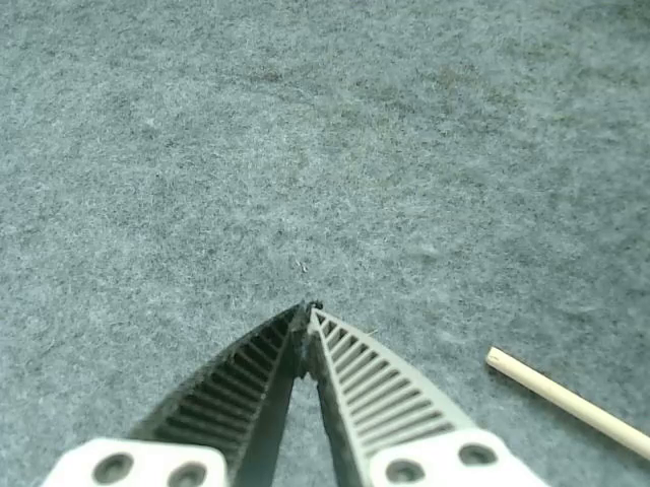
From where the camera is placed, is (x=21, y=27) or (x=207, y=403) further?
(x=21, y=27)

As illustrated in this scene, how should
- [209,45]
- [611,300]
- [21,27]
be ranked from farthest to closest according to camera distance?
[21,27]
[209,45]
[611,300]

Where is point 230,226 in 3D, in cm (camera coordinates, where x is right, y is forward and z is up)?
(-3.7, 17.9, 0.6)

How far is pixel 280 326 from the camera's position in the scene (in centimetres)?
11.4

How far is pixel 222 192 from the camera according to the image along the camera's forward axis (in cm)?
18.5

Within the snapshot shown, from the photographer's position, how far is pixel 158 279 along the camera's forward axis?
175 millimetres

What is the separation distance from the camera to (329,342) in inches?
4.08

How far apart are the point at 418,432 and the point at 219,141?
153mm

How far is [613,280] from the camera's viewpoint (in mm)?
150

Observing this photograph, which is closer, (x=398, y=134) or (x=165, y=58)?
(x=398, y=134)

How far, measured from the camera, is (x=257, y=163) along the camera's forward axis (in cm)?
18.7

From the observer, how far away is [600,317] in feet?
0.48

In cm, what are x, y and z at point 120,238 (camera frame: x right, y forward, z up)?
(-8.2, 18.4, 0.1)

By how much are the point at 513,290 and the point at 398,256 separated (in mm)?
40

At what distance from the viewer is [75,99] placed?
216 millimetres

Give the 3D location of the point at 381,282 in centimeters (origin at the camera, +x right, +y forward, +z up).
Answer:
(2.0, 16.1, -1.4)

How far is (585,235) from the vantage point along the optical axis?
0.16m

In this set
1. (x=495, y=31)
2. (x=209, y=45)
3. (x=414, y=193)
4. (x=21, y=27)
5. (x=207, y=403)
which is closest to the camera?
(x=207, y=403)

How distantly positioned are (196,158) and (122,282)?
0.06m

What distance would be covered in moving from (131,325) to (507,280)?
13.5 cm

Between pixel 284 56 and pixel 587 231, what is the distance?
14.2 centimetres

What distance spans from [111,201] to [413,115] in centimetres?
12.9

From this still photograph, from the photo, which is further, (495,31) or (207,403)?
(495,31)
